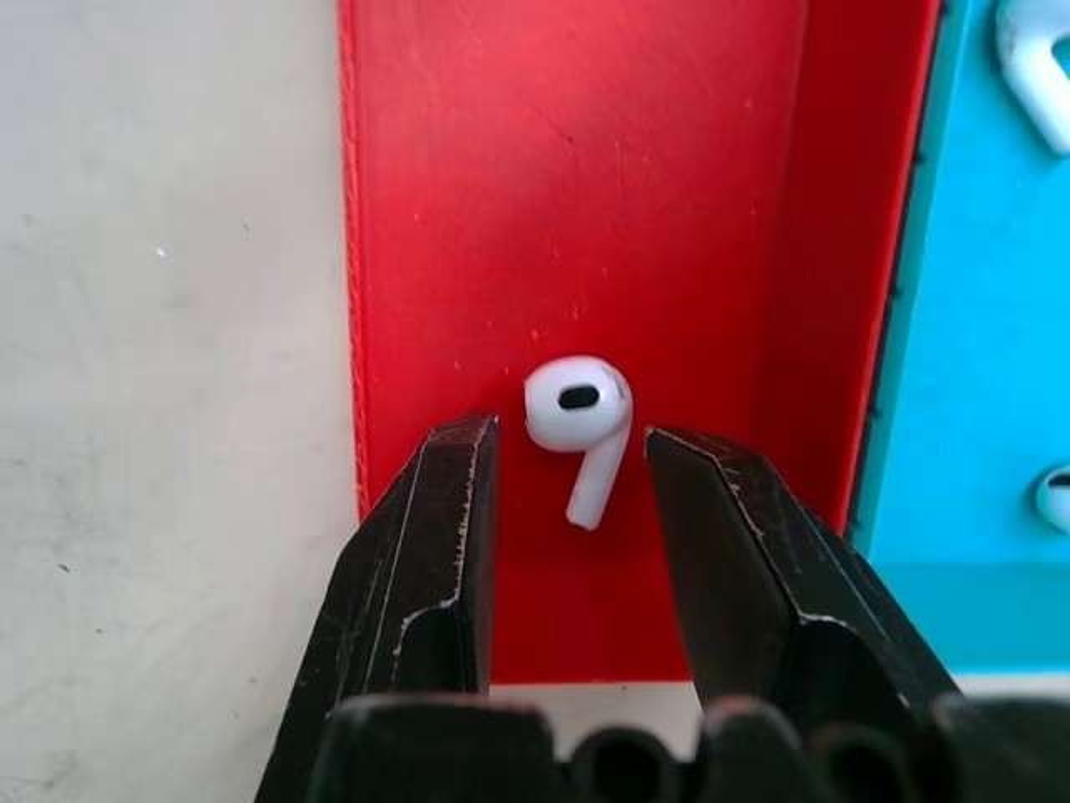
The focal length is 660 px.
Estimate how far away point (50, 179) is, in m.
0.098
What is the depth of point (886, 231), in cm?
8.5
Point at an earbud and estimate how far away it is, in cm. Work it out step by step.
Position in the image: (577, 397)
Opposite edges: (578, 357), (578, 526)
Span in pixels = 526 - 357 = 169 px
Physical span: about 2.9 cm
Distance = focal length * physical span / span in pixels = 660 * 2.9 / 169 = 11.3 cm
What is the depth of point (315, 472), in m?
0.112
